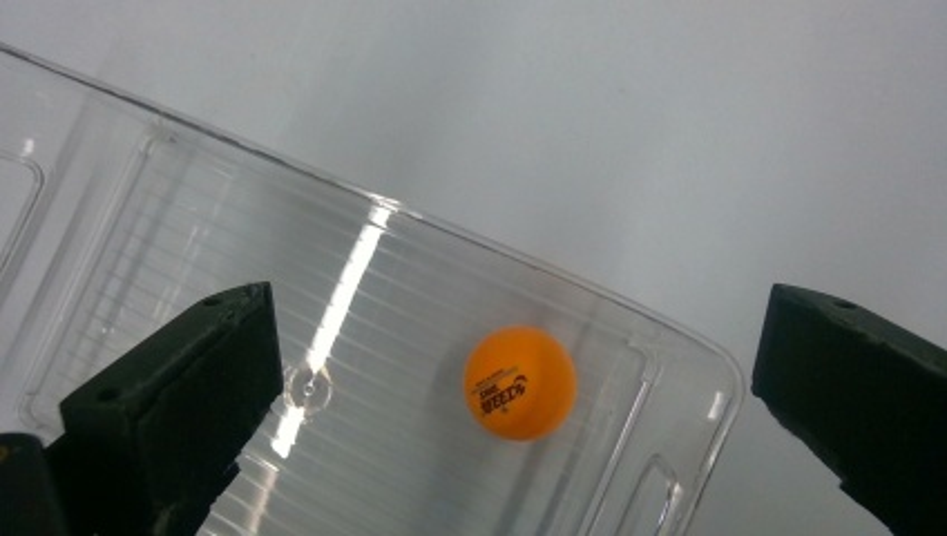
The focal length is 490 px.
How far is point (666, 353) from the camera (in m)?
0.198
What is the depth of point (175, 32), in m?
0.236
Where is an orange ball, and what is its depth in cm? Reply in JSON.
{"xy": [521, 371], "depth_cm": 15.9}
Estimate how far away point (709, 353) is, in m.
0.197
